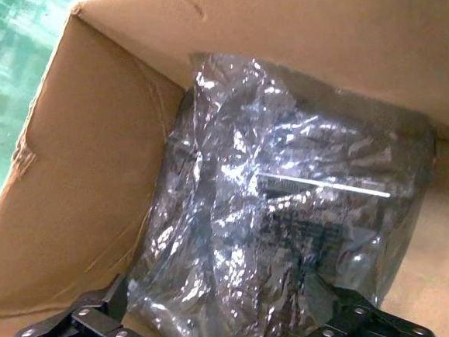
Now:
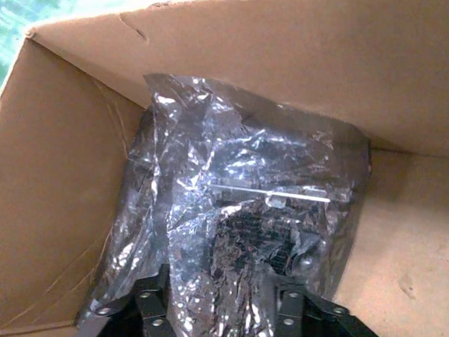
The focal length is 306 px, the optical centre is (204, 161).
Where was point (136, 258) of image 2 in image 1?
[176, 243]
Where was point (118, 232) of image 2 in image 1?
[156, 215]
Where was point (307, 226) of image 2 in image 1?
[361, 221]
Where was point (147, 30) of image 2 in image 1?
[207, 6]
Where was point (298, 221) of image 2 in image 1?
[351, 216]
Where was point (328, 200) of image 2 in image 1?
[386, 195]
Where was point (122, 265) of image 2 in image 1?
[161, 248]
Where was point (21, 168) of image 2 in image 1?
[65, 149]
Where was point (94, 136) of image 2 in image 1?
[134, 117]
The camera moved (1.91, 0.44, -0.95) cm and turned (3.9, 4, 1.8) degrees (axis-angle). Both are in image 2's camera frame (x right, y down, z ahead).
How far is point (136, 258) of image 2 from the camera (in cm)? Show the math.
In image 1: (176, 243)
Lens distortion: small
With the camera's turn undone = (176, 243) rotated by (-3.9, -4, -1.8) degrees = (156, 268)
Parallax in x = 156 − 136 = 20 px
Pixels from centre = 156 − 204 = -48 px
Depth = (focal length × move right − pixels from centre × move ahead) ÷ parallax = (306 × 1.91 − (-48) × (-0.95)) ÷ 20 = (584.46 − 45.6) ÷ 20 = 538.86 ÷ 20 = 26.9 cm
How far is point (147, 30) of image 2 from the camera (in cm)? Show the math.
In image 1: (207, 6)
Lens distortion: small
With the camera's turn undone = (207, 6) rotated by (-3.9, -4, -1.8) degrees = (181, 31)
Parallax in x = 181 − 147 = 34 px
Pixels from centre = 181 − 204 = -23 px
Depth = (focal length × move right − pixels from centre × move ahead) ÷ parallax = (306 × 1.91 − (-23) × (-0.95)) ÷ 34 = (584.46 − 21.85) ÷ 34 = 562.61 ÷ 34 = 16.5 cm
